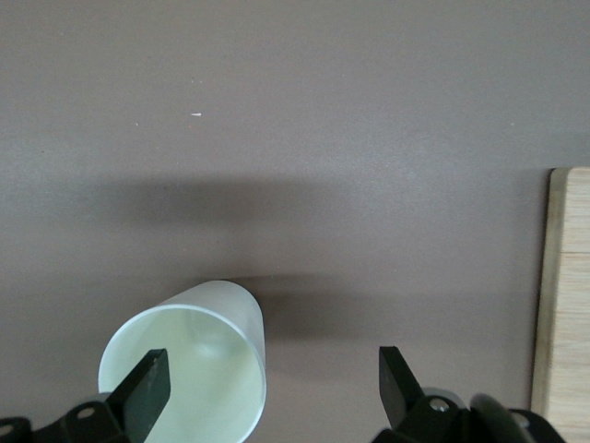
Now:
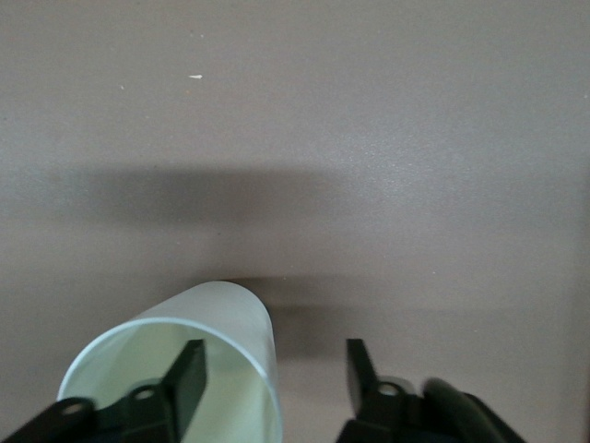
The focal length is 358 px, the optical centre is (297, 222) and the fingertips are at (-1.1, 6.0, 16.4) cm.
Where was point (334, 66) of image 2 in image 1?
[308, 104]
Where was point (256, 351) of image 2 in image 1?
[251, 336]
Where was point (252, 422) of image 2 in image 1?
[247, 393]
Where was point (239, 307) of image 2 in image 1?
[234, 298]
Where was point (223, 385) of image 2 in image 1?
[225, 363]
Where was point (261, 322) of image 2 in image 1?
[254, 313]
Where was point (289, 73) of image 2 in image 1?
[272, 110]
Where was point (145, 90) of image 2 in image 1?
[155, 126]
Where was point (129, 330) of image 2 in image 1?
[151, 315]
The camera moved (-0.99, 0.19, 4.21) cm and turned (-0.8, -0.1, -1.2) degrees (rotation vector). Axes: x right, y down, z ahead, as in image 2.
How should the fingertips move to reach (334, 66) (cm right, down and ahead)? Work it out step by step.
In image 1: (308, 104)
Lens distortion: small
Without the rotation = (308, 104) rotated by (0.8, 0.1, 1.2) degrees = (311, 99)
Parallax in y = 99 − 66 = 33 px
Pixels from centre = 99 − 222 = -123 px
Depth = (focal length × move down − pixels from centre × move ahead) / parallax = (358 × 0.19 − (-123) × 4.21) / 33 = (68.02 − (-517.83)) / 33 = 585.85 / 33 = 17.8 cm
Right of the camera = (x − centre x) × depth / focal length = (334 − 297) × 17.8 / 358 = 1.8 cm
Down from the camera = (y − centre y) × depth / focal length = (66 − 222) × 17.8 / 358 = -7.8 cm
Offset = (right, down, depth) − fingertips = (1.8, -7.8, 17.8) − (-1.1, 6.0, 16.4) = (2.9, -13.8, 1.4) cm
If I closed now, would that point be between the fingertips? no
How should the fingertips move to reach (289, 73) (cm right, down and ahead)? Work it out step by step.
In image 1: (272, 110)
Lens distortion: small
Without the rotation = (272, 110) rotated by (0.8, 0.1, 1.2) degrees = (275, 104)
Parallax in y = 104 − 73 = 31 px
Pixels from centre = 104 − 222 = -118 px
Depth = (focal length × move down − pixels from centre × move ahead) / parallax = (358 × 0.19 − (-118) × 4.21) / 31 = (68.02 − (-496.78)) / 31 = 564.8 / 31 = 18.2 cm
Right of the camera = (x − centre x) × depth / focal length = (289 − 297) × 18.2 / 358 = -0.4 cm
Down from the camera = (y − centre y) × depth / focal length = (73 − 222) × 18.2 / 358 = -7.6 cm
Offset = (right, down, depth) − fingertips = (-0.4, -7.6, 18.2) − (-1.1, 6.0, 16.4) = (0.7, -13.6, 1.8) cm
If I closed now, would that point be between the fingertips? no
